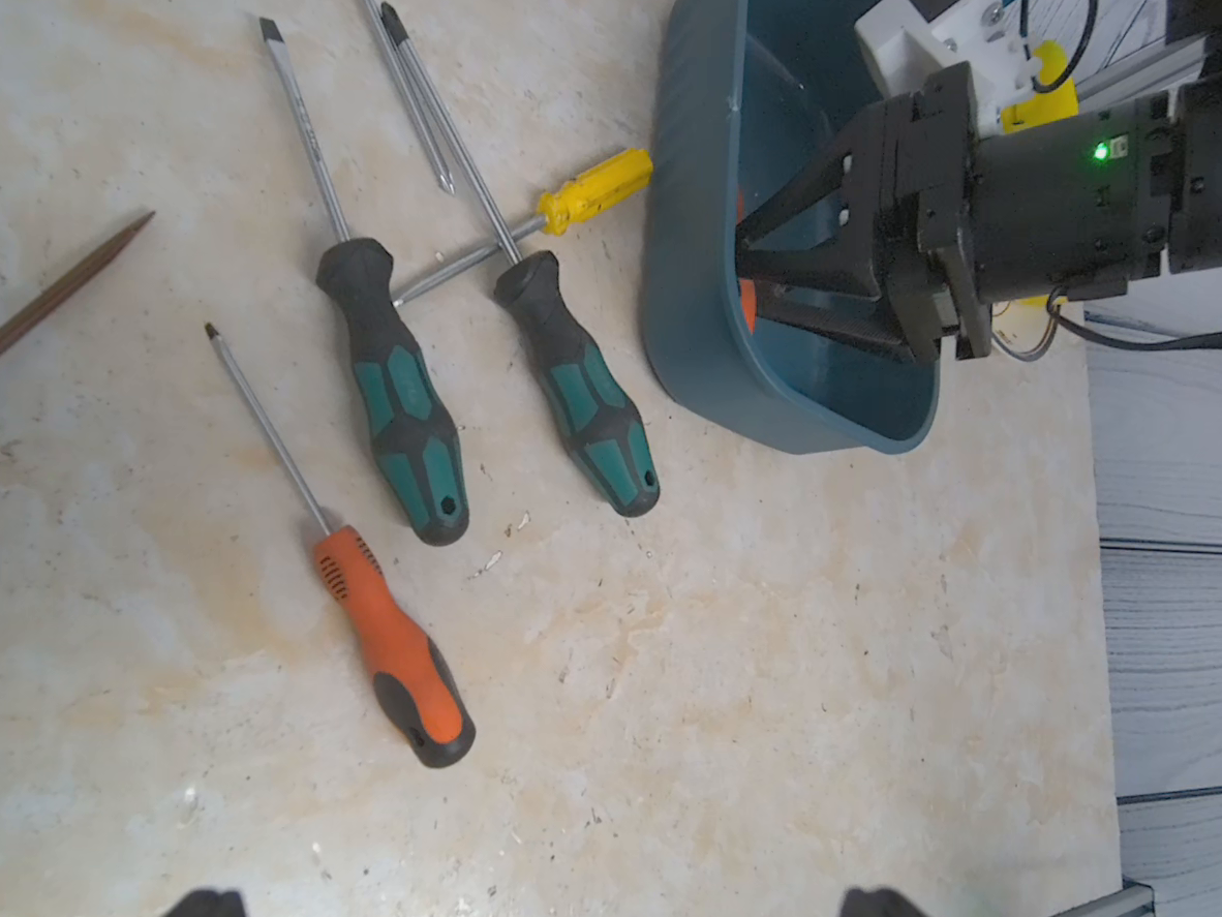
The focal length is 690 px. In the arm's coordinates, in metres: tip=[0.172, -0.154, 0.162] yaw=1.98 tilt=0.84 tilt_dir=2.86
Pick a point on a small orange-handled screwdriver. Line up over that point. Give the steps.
Small orange-handled screwdriver: at (398, 652)
Going straight down, the gripper lands at: (240, 746)
Error right in the image ~ 0.043 m
Error up in the image ~ 0.027 m
Image right, in the arm's axes = (cos(yaw), sin(yaw)) = (cos(1.98), sin(1.98)) = (-0.398, 0.917)
Image up, in the arm's axes = (-sin(yaw), cos(yaw)) = (-0.917, -0.398)
Move = error right * image right + error up * image up = 0.043 * (-0.398, 0.917) + 0.027 * (-0.917, -0.398) = (-0.042, 0.029) m
Target = tip + move = (0.172, -0.154) + (-0.042, 0.029) = (0.130, -0.125) m
Length of the move = sqrt((-0.042)**2 + 0.029**2) = 0.051 m
Lined up before moving (within 0.02 m)? 0.051 >= 0.02, so no
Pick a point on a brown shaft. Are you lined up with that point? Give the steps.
Brown shaft: at (101, 256)
Going straight down, the gripper lands at: (240, 746)
Error right in the image ~ -0.048 m
Error up in the image ~ 0.136 m
Image right, in the arm's axes = (cos(yaw), sin(yaw)) = (cos(1.98), sin(1.98)) = (-0.398, 0.917)
Image up, in the arm's axes = (-sin(yaw), cos(yaw)) = (-0.917, -0.398)
Move = error right * image right + error up * image up = -0.048 * (-0.398, 0.917) + 0.136 * (-0.917, -0.398) = (-0.106, -0.098) m
Target = tip + move = (0.172, -0.154) + (-0.106, -0.098) = (0.066, -0.252) m
Length of the move = sqrt((-0.106)**2 + (-0.098)**2) = 0.144 m
Lined up (within 0.02 m)? 0.144 >= 0.02, so no
